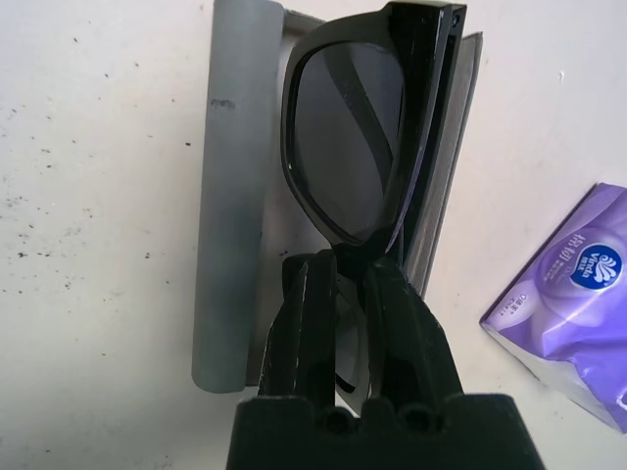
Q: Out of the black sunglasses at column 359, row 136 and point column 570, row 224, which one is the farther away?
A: point column 570, row 224
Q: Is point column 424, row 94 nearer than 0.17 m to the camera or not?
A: Yes.
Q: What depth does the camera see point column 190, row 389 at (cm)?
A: 18.5
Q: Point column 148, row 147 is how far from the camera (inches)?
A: 5.7
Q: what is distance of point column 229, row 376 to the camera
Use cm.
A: 15.9
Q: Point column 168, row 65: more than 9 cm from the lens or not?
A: Yes.
